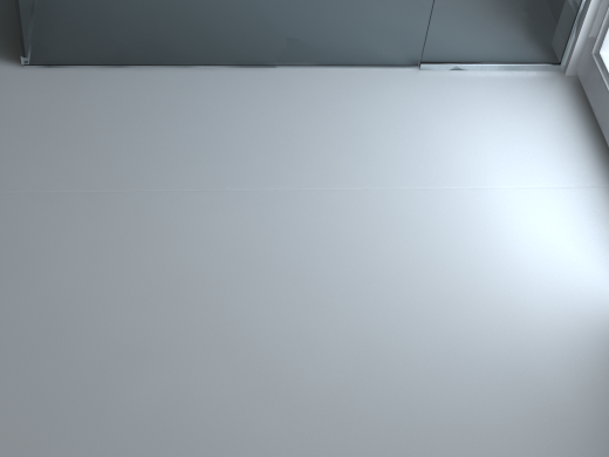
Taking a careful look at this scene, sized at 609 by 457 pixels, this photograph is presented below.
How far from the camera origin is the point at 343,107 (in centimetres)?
215

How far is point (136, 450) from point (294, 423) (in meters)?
0.25

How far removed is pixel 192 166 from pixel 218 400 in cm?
52

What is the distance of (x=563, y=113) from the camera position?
2202mm

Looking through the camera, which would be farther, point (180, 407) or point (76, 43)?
point (76, 43)

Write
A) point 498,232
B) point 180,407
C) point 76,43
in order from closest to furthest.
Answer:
point 180,407
point 498,232
point 76,43

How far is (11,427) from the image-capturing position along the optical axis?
1602 millimetres

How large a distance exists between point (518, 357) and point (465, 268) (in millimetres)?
201

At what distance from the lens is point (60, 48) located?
2.11 meters

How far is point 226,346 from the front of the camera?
1.73 m

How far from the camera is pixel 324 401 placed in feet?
5.52

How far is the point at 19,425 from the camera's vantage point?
1605 mm

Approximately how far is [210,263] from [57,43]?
611 mm

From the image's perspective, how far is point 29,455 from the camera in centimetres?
158

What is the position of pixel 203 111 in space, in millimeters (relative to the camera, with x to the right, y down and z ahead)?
(-207, -238, 2103)

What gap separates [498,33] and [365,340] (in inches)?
31.9

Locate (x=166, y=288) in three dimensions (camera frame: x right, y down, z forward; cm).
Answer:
(-24, 10, 180)

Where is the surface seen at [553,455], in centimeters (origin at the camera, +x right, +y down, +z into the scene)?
(39, 36, 165)

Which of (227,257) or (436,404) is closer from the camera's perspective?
(436,404)

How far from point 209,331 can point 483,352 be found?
1.53ft

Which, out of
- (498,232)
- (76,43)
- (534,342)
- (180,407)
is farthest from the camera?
(76,43)

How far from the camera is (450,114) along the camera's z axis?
217 cm

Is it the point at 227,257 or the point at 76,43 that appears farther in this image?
the point at 76,43
